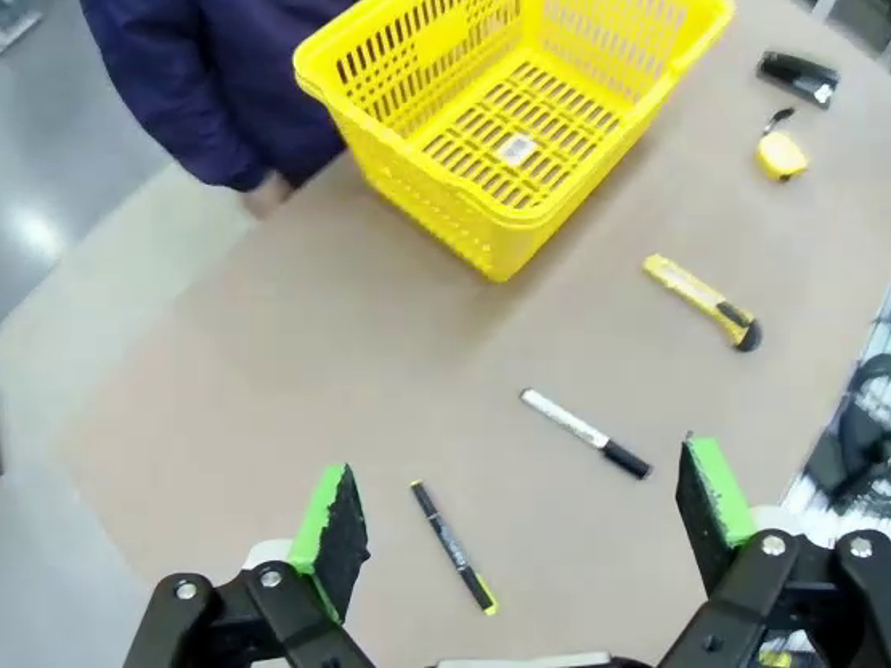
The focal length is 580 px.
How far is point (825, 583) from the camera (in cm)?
8.3
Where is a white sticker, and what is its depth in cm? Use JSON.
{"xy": [519, 146], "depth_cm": 63.2}
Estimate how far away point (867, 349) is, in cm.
71.5
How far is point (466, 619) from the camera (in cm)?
44.3
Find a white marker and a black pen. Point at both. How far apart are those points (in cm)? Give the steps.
White marker: at (615, 452), depth ≈ 50.0 cm
Black pen: at (451, 546), depth ≈ 46.3 cm
Difference in the image plane ≈ 16.3 cm
Depth difference = 50.0 - 46.3 = 3.7 cm
Straight-line distance = √(difference in the image plane² + depth difference²) = √(16.3² + 3.7²) = 16.7 cm
